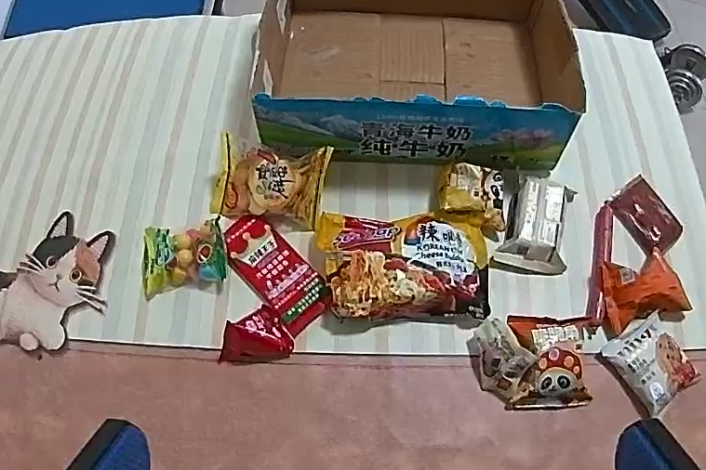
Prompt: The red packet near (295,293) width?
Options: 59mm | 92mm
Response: 59mm

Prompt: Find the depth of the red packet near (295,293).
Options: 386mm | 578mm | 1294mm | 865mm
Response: 578mm

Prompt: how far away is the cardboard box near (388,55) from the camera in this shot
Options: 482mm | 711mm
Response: 711mm

